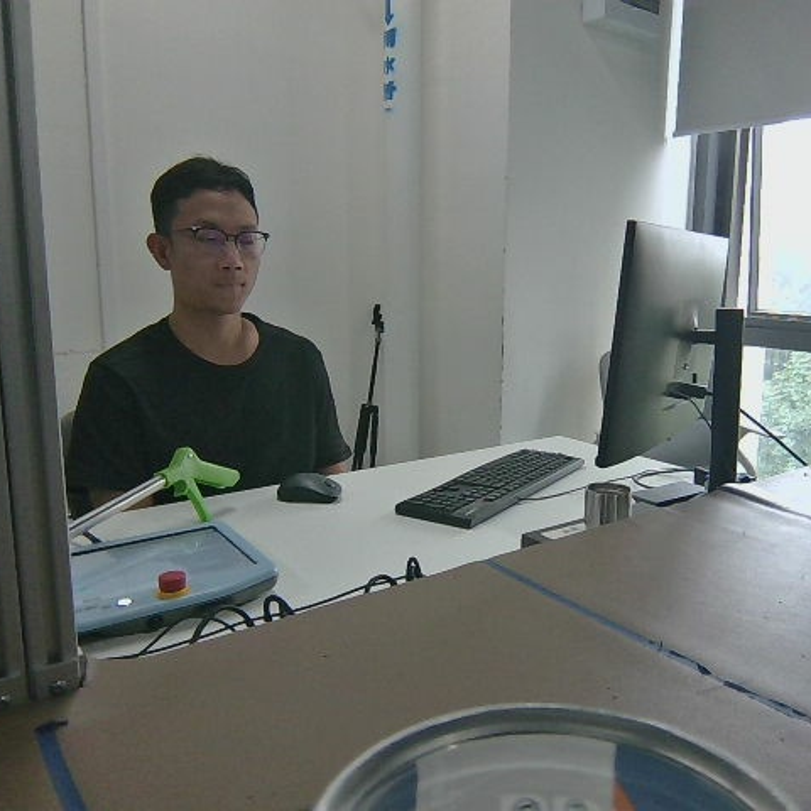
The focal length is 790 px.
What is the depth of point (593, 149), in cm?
257.7
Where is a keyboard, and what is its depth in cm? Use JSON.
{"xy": [490, 489], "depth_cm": 132.6}
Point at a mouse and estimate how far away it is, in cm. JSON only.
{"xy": [313, 489], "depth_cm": 129.1}
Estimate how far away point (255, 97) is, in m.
2.503
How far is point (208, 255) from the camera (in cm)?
133.7
